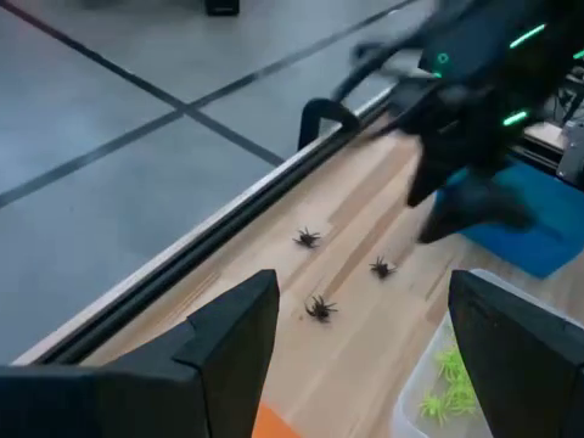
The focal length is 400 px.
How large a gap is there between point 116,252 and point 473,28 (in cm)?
151.1

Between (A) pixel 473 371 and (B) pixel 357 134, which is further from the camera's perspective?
(B) pixel 357 134

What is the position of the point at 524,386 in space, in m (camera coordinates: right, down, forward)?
(0.043, 0.031, 0.068)

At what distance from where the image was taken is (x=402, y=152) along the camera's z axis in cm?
63.1

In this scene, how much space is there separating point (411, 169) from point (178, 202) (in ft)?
4.237

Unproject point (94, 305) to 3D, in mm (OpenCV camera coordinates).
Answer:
(-190, 84, 400)

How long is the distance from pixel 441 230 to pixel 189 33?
302.6cm

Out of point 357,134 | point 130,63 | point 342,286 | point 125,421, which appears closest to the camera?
point 125,421

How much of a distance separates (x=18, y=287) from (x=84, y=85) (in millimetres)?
1361

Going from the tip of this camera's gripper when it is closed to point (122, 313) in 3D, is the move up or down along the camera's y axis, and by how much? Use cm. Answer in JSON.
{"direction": "down", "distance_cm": 7.1}

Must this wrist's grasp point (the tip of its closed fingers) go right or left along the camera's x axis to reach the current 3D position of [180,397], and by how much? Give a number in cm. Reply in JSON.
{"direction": "left", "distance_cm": 3.5}

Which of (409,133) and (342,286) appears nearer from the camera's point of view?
(409,133)

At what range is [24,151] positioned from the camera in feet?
6.170

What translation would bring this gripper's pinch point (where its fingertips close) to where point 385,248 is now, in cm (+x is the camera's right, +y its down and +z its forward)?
(9.6, 1.8, 38.0)

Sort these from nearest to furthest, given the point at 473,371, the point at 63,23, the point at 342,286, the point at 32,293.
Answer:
the point at 473,371 → the point at 342,286 → the point at 32,293 → the point at 63,23

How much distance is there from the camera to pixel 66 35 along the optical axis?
2710 millimetres

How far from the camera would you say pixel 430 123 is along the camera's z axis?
0.948ft

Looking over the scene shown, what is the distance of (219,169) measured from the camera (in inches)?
74.36

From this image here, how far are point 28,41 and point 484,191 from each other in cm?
310.6

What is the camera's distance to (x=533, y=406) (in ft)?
0.215

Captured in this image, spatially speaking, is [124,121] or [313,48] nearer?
[124,121]

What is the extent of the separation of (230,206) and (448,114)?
29.7 centimetres

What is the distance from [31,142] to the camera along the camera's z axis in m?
1.925

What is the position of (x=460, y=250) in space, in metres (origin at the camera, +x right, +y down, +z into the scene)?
(0.220, 0.040, 0.494)

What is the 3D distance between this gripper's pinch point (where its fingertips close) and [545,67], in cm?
23.8

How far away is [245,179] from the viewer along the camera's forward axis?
1.850 metres

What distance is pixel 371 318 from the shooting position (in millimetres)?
419
